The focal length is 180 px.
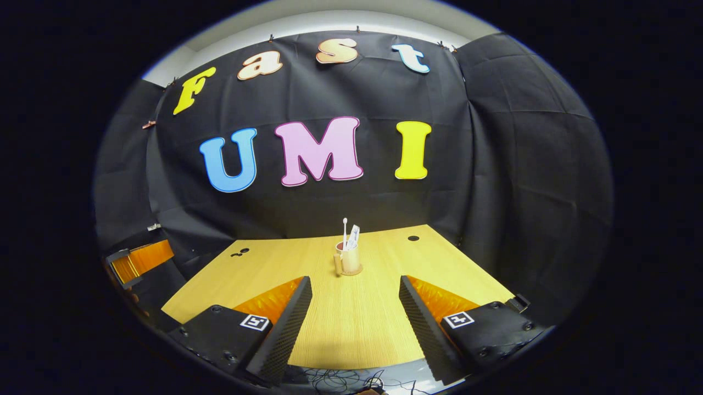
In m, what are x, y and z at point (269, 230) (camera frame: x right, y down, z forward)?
(-0.431, 0.167, 0.847)

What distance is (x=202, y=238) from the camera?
744mm

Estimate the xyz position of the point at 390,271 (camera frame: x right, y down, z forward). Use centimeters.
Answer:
(13.1, 26.9, 56.0)

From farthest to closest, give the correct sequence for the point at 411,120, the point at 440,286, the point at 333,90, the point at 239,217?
1. the point at 239,217
2. the point at 411,120
3. the point at 333,90
4. the point at 440,286

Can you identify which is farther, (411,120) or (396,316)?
(411,120)

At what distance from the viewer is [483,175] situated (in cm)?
70.7

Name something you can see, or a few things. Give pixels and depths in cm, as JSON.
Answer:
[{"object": "round coaster", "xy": [352, 271], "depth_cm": 58.2}]

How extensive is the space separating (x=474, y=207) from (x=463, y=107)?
0.628m

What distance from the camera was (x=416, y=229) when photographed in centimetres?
87.6

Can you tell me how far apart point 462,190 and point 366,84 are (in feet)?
2.511

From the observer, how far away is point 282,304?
9.5 centimetres

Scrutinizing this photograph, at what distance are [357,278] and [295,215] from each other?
46.1 cm

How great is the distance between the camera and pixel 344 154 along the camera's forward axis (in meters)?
0.728

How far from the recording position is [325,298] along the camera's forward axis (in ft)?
1.467

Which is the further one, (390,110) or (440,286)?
(390,110)

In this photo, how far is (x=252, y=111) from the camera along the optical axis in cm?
59.7

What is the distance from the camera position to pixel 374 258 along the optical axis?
25.81 inches

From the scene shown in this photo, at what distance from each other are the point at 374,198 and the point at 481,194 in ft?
1.848
